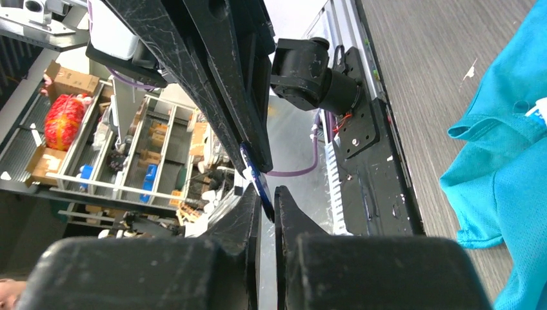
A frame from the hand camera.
Question: From the camera's viewpoint, is the blue disc at (255, 177) closer in than the point at (284, 91)? True or false?
Answer: True.

Question: The point at (49, 83): more than 1.9 metres from the lens or not? True or false?
Answer: True.

Question: What's the distance between the point at (238, 77) and the blue disc at (255, 177), in meters? Digits only.
Answer: 0.05

